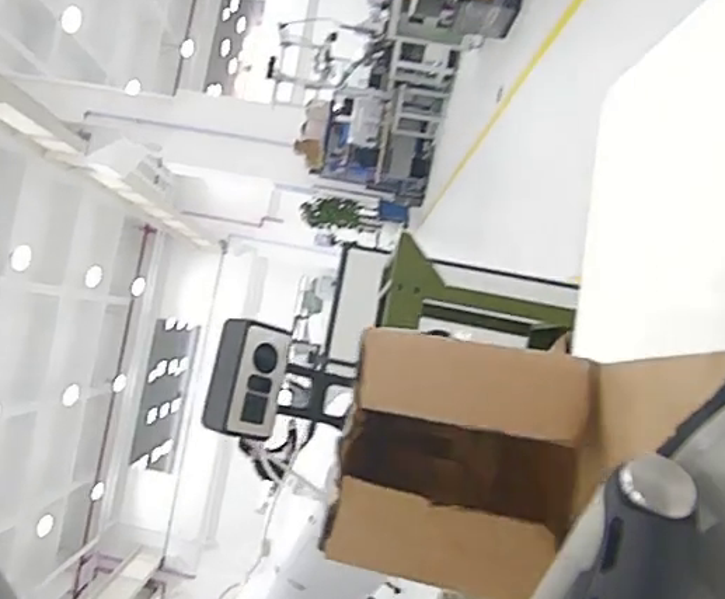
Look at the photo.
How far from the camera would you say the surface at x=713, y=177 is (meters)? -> 0.475 m
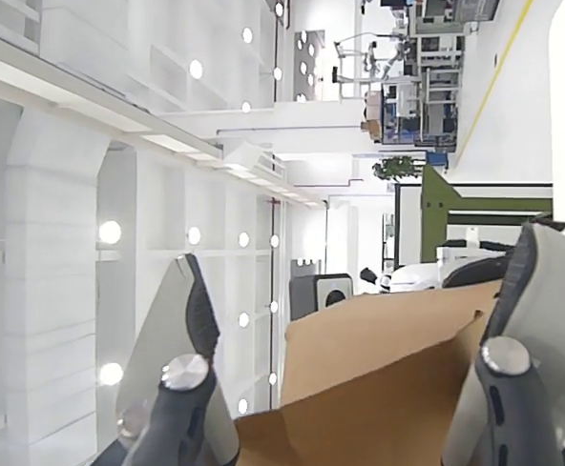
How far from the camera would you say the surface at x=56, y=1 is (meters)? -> 3.854 m
